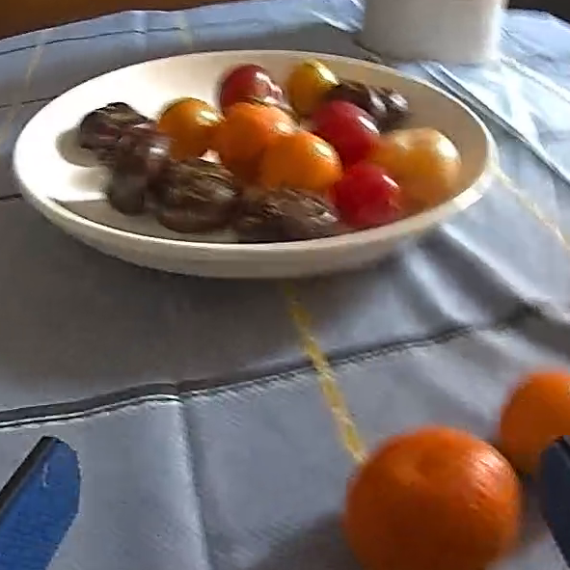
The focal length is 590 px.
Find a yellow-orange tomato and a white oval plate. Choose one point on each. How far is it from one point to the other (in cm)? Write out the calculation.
Yellow-orange tomato: pixel (302, 159), depth ≈ 26.6 cm
White oval plate: pixel (61, 176), depth ≈ 29.6 cm
Gap in the image plane ≈ 13.0 cm
Depth gap = 29.6 − 26.6 = 3.0 cm
Total distance = √(gap in the image plane² + depth gap²) = √(13.0² + 3.0²) = 13.3 cm
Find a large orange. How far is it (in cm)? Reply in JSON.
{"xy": [430, 516], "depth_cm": 13.5}
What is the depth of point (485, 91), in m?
0.462
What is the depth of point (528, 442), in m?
0.169
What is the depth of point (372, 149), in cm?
28.8
